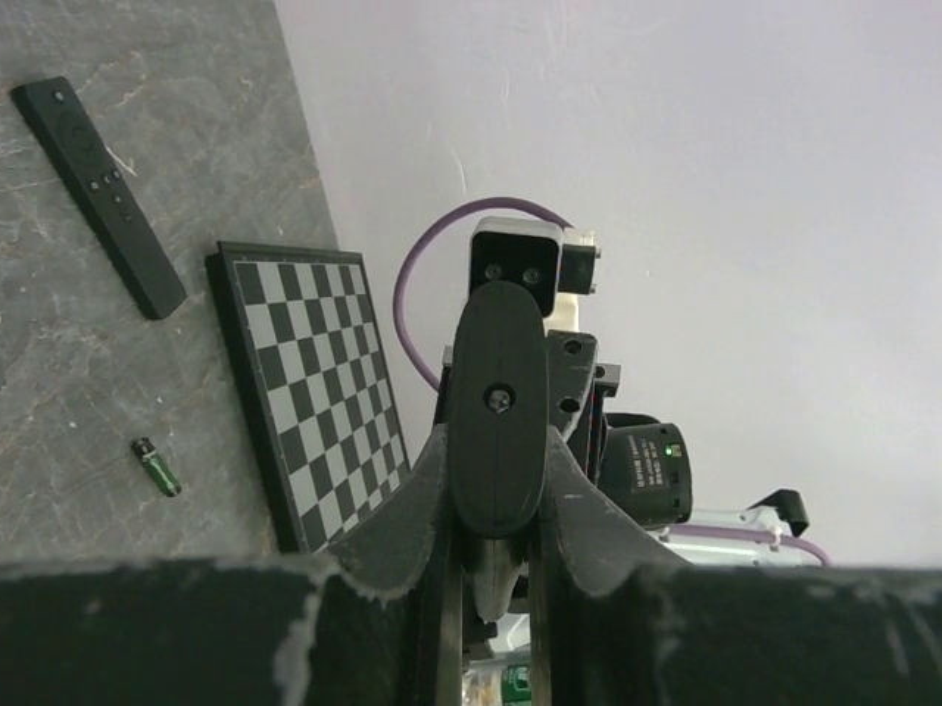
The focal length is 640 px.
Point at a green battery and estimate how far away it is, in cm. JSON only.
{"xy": [146, 455], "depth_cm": 38.7}
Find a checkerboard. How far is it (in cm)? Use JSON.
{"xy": [290, 290], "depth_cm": 58.6}
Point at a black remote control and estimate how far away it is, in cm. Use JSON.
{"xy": [47, 102], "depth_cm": 35.8}
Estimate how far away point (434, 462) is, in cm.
11.4
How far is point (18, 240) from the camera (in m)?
0.334
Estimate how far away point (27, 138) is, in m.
0.352
